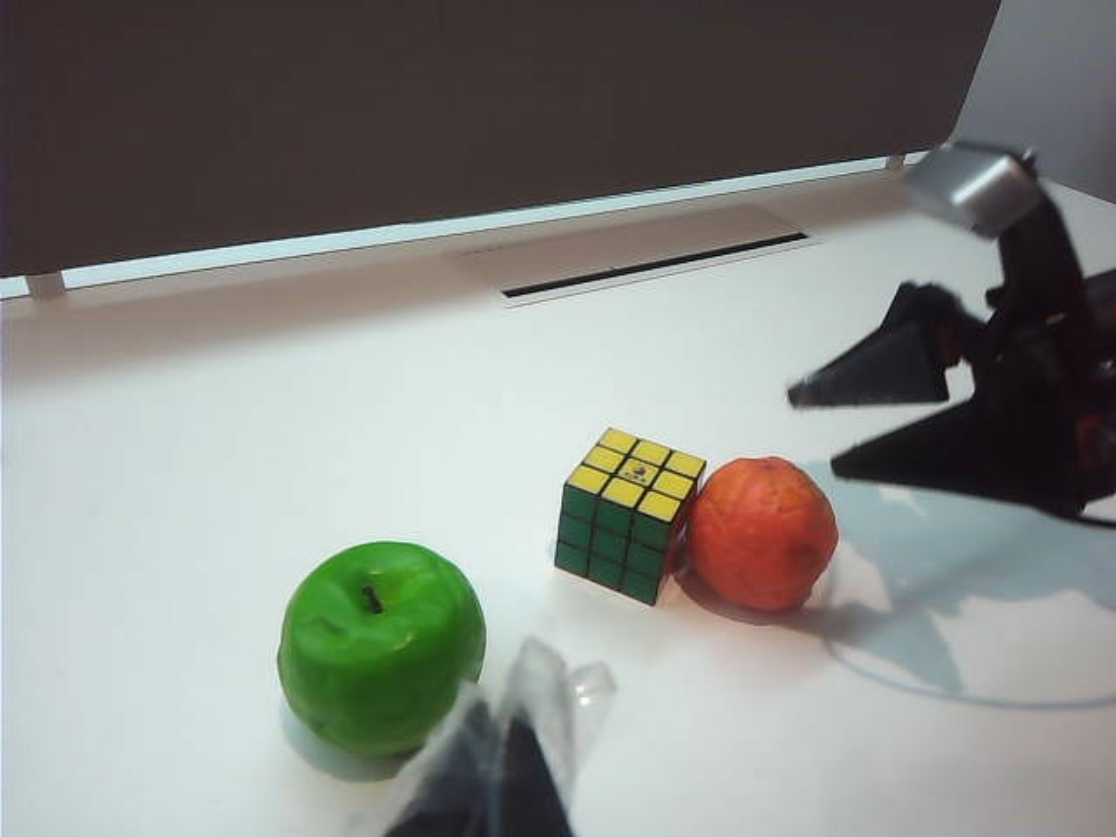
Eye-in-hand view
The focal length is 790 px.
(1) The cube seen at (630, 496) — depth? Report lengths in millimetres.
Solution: Looks like 382 millimetres.
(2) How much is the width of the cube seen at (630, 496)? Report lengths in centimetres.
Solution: Probably around 6.1 centimetres.
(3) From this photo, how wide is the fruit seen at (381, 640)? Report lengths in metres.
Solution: 0.073 metres or so.
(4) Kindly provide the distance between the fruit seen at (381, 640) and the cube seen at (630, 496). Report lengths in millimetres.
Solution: About 143 millimetres, straight-line.
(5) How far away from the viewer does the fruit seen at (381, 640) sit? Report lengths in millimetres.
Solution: That's 285 millimetres.
